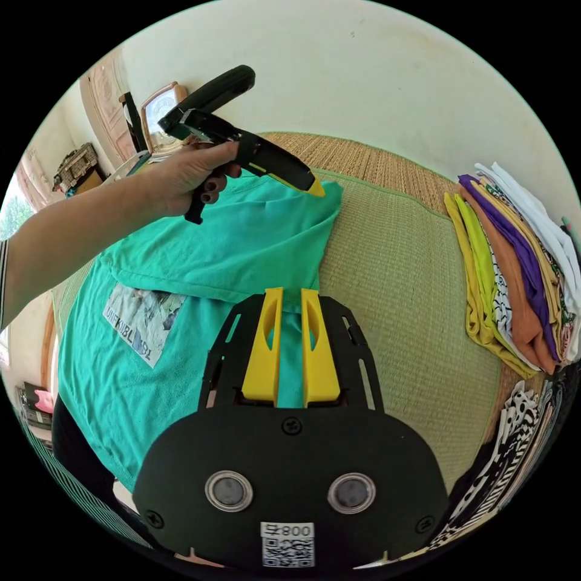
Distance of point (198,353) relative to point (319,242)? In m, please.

about 0.218 m

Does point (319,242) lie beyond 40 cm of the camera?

nope

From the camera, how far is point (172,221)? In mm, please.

about 260 mm

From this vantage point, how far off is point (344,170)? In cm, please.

about 30.8 cm

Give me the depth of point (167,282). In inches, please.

about 8.7 in

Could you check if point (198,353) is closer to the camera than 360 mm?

yep

